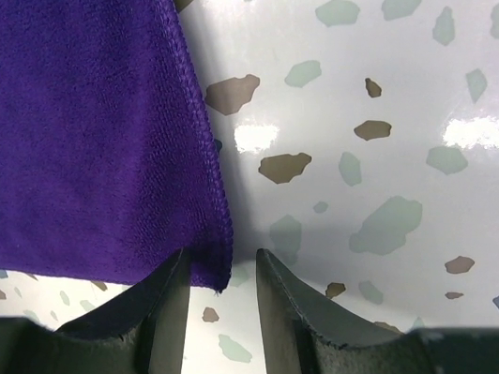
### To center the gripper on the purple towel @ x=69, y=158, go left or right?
left

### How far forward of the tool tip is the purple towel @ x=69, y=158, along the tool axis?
4.0 cm

